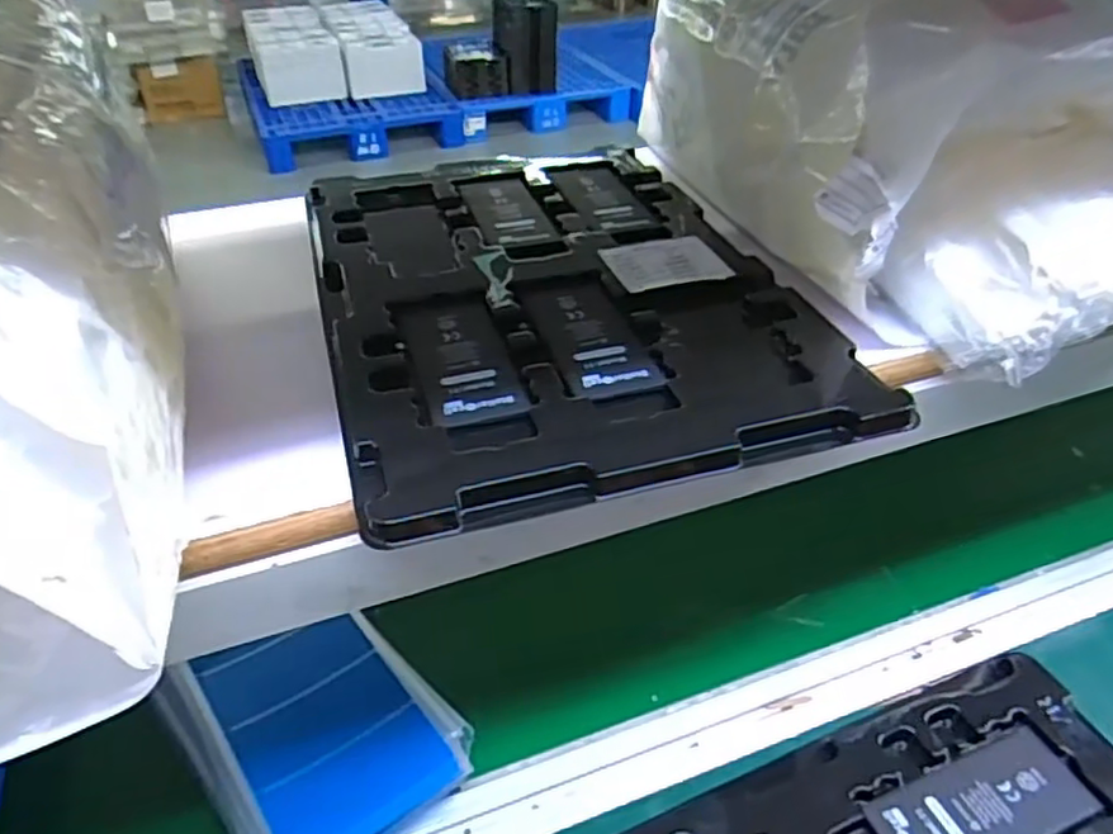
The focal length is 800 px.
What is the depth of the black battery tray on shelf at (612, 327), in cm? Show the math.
Edge pixels: (357, 523), (913, 399)
Real size ≈ 30.7 cm
Apparent size = √((913 − 357)² + (523 − 399)²) = 570 px
Depth = focal length × real size ÷ apparent size = 800 × 30.7 ÷ 570 = 43.1 cm
